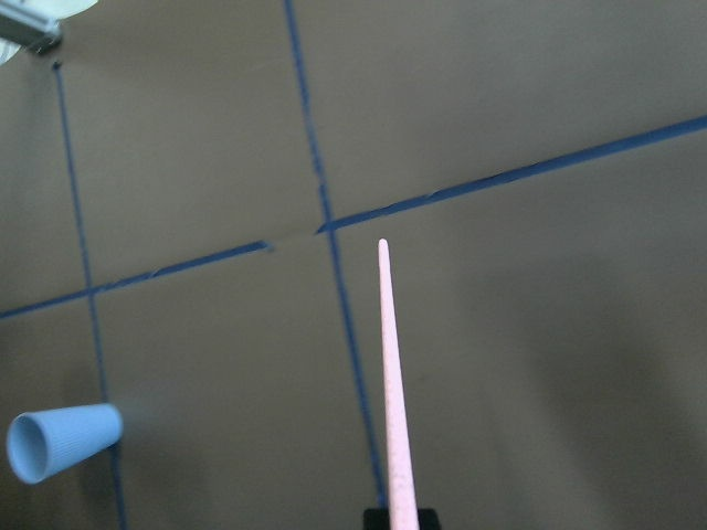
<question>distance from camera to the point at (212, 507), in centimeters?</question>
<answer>About 58.5 cm.</answer>
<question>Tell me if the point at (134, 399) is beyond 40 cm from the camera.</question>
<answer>Yes.</answer>
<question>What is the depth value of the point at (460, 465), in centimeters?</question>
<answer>About 47.2 cm.</answer>
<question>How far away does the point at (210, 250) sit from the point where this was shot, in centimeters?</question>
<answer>About 60.5 cm.</answer>
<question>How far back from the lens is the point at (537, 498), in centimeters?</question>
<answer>About 44.3 cm.</answer>
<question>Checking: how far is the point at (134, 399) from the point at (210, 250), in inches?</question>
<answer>About 8.6 in.</answer>
